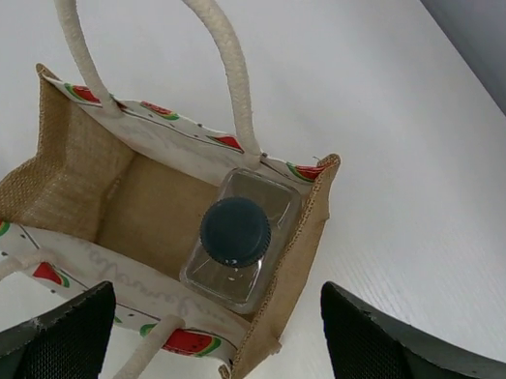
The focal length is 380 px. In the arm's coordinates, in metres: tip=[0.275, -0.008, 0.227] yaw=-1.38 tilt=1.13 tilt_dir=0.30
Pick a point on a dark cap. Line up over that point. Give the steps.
Dark cap: at (235, 242)
Where the gripper would land: (241, 299)
Offset right in the image ≈ 0.002 m
Offset up in the image ≈ 0.026 m
Image right, in the arm's axes = (cos(yaw), sin(yaw)) = (cos(-1.38), sin(-1.38)) = (0.190, -0.982)
Image up, in the arm's axes = (-sin(yaw), cos(yaw)) = (0.982, 0.190)
Move = offset right · image right + offset up · image up = 0.002 · (0.190, -0.982) + 0.026 · (0.982, 0.190) = (0.026, 0.003) m
Target = tip + move = (0.275, -0.008) + (0.026, 0.003) = (0.301, -0.005) m
Distance to move = √(0.026² + 0.003²) = 0.026 m
Already lined up (within 0.02 m)? 0.026 ≥ 0.02, so no
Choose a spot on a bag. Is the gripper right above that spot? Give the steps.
Bag: at (71, 185)
Where the gripper would land: (241, 299)
Offset right in the image ≈ -0.141 m
Offset up in the image ≈ 0.092 m
Image right, in the arm's axes = (cos(yaw), sin(yaw)) = (cos(-1.38), sin(-1.38)) = (0.190, -0.982)
Image up, in the arm's axes = (-sin(yaw), cos(yaw)) = (0.982, 0.190)
Move = offset right · image right + offset up · image up = -0.141 · (0.190, -0.982) + 0.092 · (0.982, 0.190) = (0.064, 0.156) m
Target = tip + move = (0.275, -0.008) + (0.064, 0.156) = (0.339, 0.148) m
Distance to move = √(0.064² + 0.156²) = 0.169 m
Lined up (within 0.02 m)? 0.169 ≥ 0.02, so no
